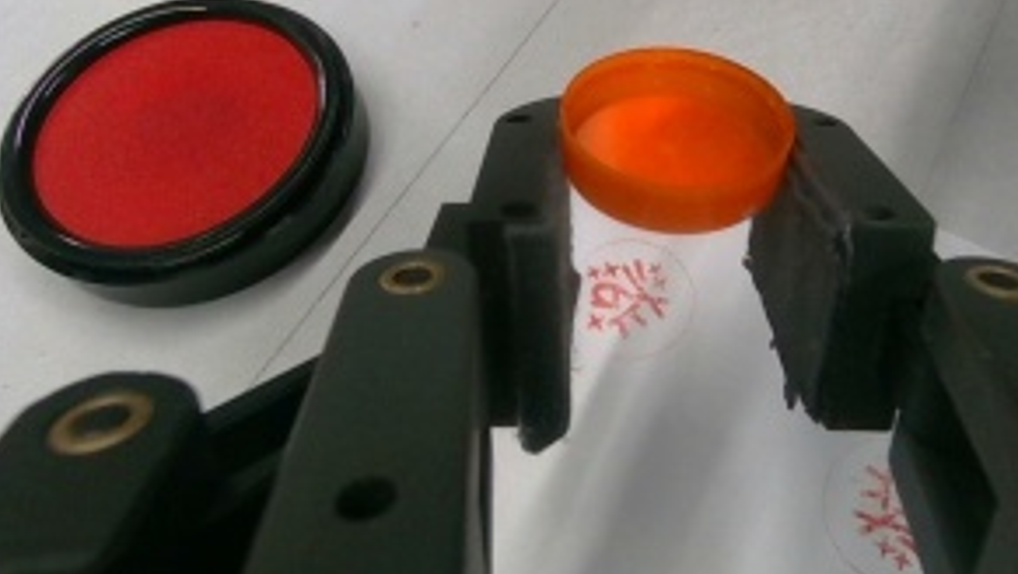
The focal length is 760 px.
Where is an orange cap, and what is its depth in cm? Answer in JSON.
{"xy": [676, 124], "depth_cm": 8.6}
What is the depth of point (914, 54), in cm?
17.0
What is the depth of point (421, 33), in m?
0.176
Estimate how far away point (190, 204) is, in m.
0.140
